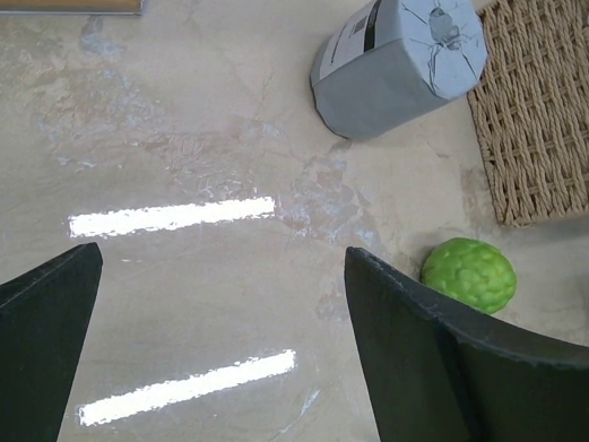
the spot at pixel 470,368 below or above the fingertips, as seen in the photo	Below
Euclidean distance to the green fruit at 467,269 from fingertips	309 mm
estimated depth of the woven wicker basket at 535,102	443 mm
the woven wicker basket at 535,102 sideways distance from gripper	Right: 306 mm
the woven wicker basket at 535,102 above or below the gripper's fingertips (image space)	Above
